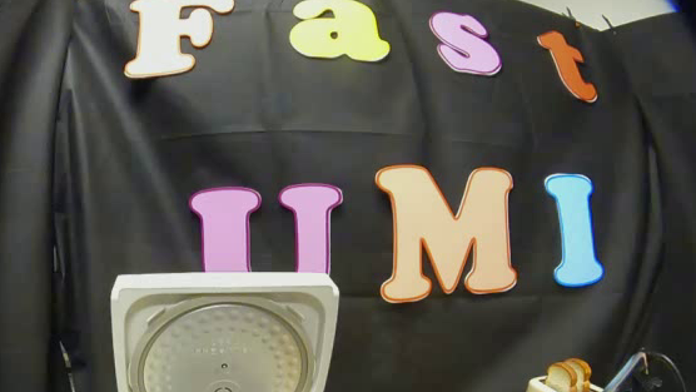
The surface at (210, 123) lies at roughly 83 cm from the camera.
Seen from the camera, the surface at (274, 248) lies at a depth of 80 cm.
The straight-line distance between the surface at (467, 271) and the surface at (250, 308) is 58 cm.
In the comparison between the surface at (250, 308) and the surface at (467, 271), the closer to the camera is the surface at (250, 308).
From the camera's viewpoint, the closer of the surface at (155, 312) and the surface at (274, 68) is the surface at (155, 312).
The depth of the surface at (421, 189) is 83 cm.
